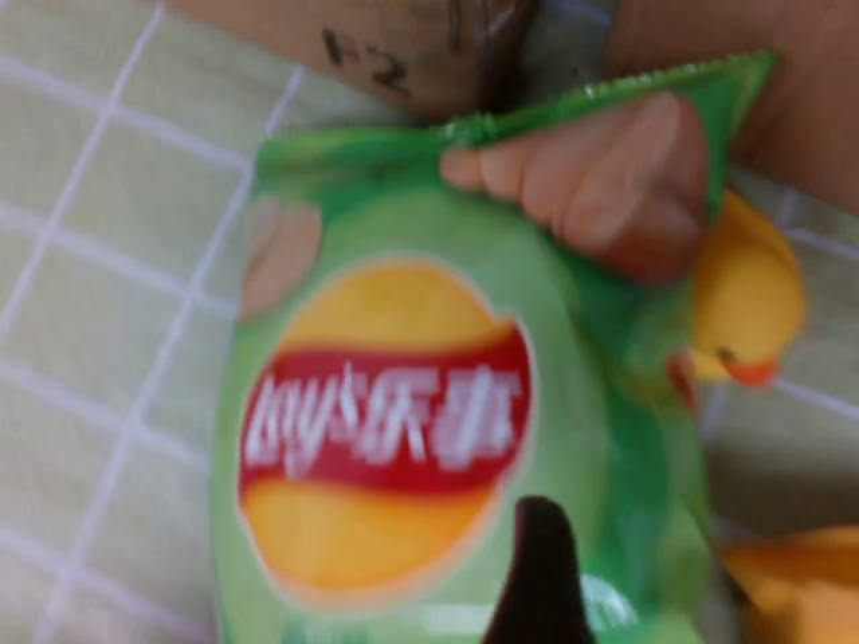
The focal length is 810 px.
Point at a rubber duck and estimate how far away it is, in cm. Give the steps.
Pixel: (741, 315)
Edges: (738, 381), (760, 214)
Apparent size = √((760 − 738)² + (381 − 214)²) = 168 px
Physical size ≈ 4.1 cm
Distance = focal length × physical size / apparent size = 810 × 4.1 / 168 = 19.8 cm
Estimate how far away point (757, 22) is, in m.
0.169
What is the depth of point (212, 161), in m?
0.240
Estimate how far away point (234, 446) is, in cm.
17.1
